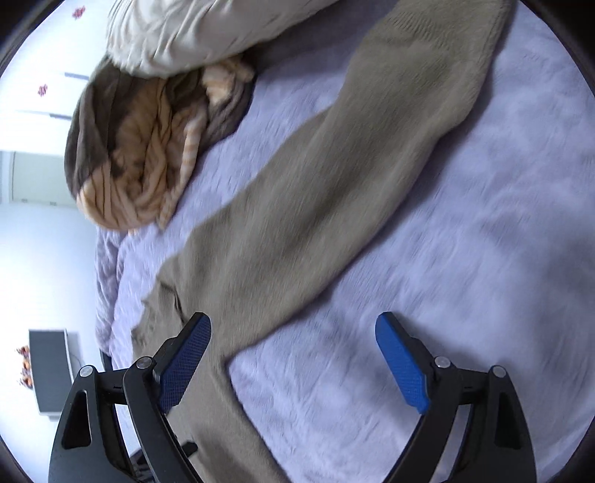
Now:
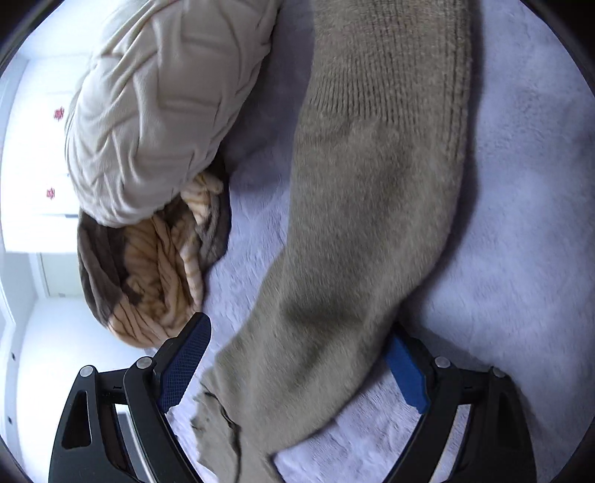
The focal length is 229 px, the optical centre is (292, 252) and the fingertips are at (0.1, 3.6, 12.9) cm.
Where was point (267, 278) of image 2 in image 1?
[293, 137]
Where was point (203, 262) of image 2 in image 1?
[206, 139]
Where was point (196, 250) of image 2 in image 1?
[204, 125]
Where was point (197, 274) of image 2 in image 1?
[195, 151]
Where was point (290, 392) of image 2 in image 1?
[283, 257]
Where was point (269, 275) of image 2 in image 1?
[297, 134]
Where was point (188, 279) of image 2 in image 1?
[183, 155]
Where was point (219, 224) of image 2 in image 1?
[236, 108]
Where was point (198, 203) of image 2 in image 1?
[220, 87]
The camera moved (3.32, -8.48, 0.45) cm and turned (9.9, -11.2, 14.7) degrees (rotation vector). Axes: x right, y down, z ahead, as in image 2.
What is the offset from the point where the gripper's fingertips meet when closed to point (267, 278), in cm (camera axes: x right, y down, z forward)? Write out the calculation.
Same point in image 1: (293, 137)
Lens distortion: too large to triangulate
Depth ≈ 18.3 cm
Right of the camera = (x - centre x) · depth / focal length = (267 - 292) · 18.3 / 229 = -2.0 cm
Down from the camera = (y - centre y) · depth / focal length = (278 - 252) · 18.3 / 229 = 2.1 cm
Offset = (right, down, depth) - fingertips = (-2.0, 2.1, 18.3) - (0.1, 3.6, 12.9) = (-2.1, -1.5, 5.4) cm
Would closing now pinch that exact spot? no
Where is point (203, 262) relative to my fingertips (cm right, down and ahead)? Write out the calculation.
Same point in image 1: (206, 139)
Lens distortion: too large to triangulate
Depth ≈ 28.0 cm
Right of the camera ≈ -11.5 cm
Down from the camera ≈ 1.2 cm
Offset = (right, down, depth) - fingertips = (-11.5, 1.2, 28.0) - (0.1, 3.6, 12.9) = (-11.6, -2.4, 15.1) cm
Would closing now pinch that exact spot? no
